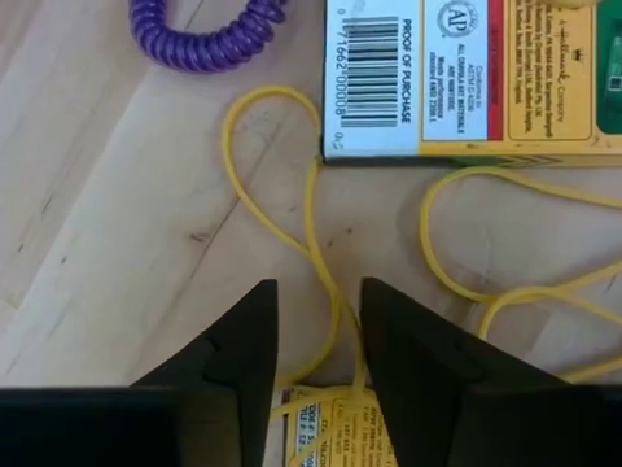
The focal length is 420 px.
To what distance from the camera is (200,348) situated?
2.69 inches

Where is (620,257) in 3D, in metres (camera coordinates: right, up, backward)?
(0.078, -0.006, -0.111)

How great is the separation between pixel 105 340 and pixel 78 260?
0.026 m

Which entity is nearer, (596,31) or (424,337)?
(424,337)

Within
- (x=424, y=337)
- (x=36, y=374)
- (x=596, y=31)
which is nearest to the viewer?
(x=424, y=337)

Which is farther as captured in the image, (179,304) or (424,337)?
(179,304)

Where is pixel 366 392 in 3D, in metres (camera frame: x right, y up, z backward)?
(0.014, -0.040, -0.109)

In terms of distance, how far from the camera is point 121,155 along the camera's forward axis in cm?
12.5

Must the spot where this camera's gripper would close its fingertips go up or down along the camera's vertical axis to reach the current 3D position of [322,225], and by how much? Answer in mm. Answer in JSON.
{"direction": "up", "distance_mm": 20}

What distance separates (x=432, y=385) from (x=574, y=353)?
2.50 inches

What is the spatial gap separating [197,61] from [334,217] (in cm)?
5.7

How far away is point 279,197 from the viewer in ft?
0.394

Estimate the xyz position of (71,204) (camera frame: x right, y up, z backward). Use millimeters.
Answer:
(-74, 9, -126)

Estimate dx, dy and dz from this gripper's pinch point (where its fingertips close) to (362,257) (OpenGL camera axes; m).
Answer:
(0.009, 0.011, -0.007)

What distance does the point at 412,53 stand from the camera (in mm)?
107

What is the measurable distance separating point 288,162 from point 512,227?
0.205ft

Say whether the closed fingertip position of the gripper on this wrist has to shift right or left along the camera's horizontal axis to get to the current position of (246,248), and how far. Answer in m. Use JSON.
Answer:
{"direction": "left", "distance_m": 0.023}

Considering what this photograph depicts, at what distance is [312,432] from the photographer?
10.9cm

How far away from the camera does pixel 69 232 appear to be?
126mm

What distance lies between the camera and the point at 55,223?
0.127 meters

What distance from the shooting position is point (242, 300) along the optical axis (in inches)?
3.54

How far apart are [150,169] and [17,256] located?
0.170ft

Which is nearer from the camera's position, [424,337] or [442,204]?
[424,337]

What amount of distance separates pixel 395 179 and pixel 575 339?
6.1 cm

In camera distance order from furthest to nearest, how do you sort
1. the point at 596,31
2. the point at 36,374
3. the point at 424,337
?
the point at 36,374 → the point at 596,31 → the point at 424,337

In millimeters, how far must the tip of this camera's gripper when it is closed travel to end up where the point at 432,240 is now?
33

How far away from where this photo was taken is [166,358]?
0.121m
